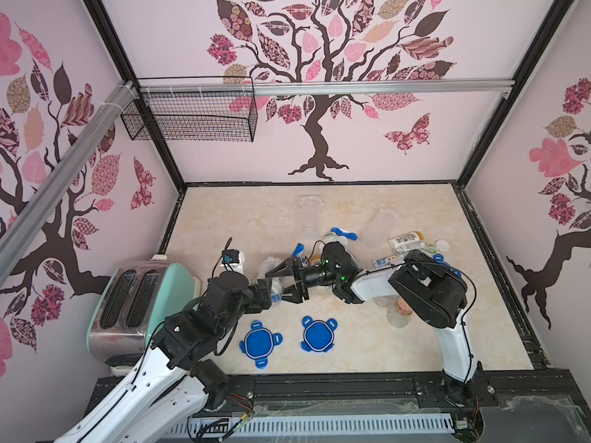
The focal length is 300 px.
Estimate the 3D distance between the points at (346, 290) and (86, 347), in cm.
62.1
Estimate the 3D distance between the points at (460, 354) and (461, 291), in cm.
14.9
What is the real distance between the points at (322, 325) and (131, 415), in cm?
52.3
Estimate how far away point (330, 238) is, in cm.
102.4
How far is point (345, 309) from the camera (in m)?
0.902
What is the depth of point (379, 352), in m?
0.824
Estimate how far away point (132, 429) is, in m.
0.520
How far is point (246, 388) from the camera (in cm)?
75.7
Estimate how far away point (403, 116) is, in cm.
106.7
